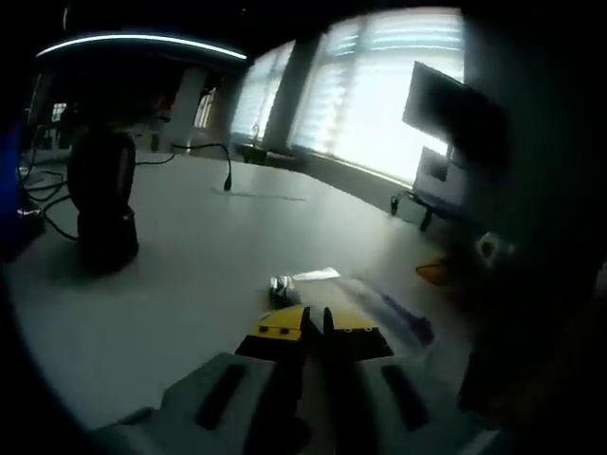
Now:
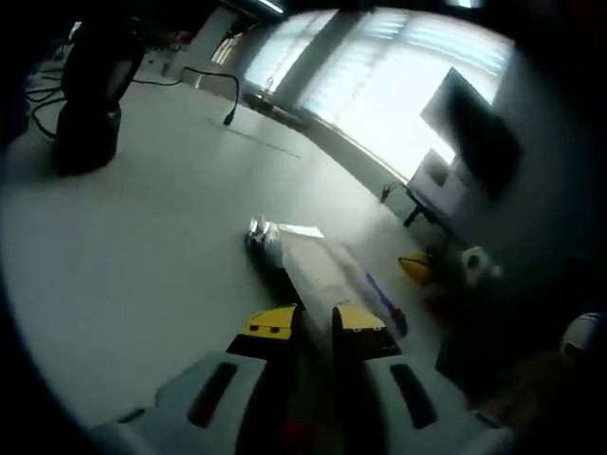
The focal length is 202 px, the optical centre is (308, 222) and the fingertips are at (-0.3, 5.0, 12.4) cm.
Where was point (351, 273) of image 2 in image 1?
[367, 301]
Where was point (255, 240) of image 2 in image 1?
[278, 295]
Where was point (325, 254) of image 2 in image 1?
[341, 291]
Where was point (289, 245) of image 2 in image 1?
[306, 290]
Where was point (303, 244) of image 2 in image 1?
[320, 286]
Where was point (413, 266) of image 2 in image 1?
[431, 272]
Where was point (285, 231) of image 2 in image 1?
[301, 280]
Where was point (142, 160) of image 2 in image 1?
[164, 247]
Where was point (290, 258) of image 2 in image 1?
[308, 302]
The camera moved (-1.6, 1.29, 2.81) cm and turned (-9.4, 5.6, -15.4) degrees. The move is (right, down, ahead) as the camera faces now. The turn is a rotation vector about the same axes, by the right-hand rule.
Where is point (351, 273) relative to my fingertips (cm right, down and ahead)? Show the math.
In image 1: (367, 301)
Lens distortion: too large to triangulate
Depth ≈ 20.3 cm
Right of the camera ≈ 4.5 cm
Down from the camera ≈ 5.4 cm
From the fingertips = (right, down, depth) - fingertips = (4.5, 5.4, 20.3) - (-0.3, 5.0, 12.4) = (4.8, 0.4, 7.9) cm
Would closing now pinch that exact spot? no
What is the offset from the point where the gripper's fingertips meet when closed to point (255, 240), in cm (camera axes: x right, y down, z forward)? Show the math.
In image 1: (278, 295)
Lens distortion: small
Corrected for the turn = (278, 295) rotated by (9.4, -5.6, 15.4) degrees = (246, 248)
Shift in x = 246 - 255 = -9 px, too small to triangulate
Depth ≈ 17.4 cm
Right of the camera = (x - centre x) · depth / focal length = (255 - 308) · 17.4 / 202 = -4.6 cm
Down from the camera = (y - centre y) · depth / focal length = (240 - 222) · 17.4 / 202 = 1.6 cm
From the fingertips = (right, down, depth) - fingertips = (-4.6, 1.6, 17.4) - (-0.3, 5.0, 12.4) = (-4.3, -3.4, 5.0) cm
Would closing now pinch that exact spot? no
